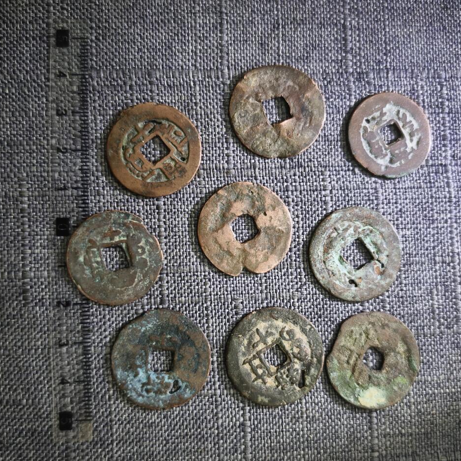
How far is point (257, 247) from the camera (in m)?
0.122
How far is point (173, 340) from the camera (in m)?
0.118
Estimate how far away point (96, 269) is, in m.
0.118
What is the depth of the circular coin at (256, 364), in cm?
12.3
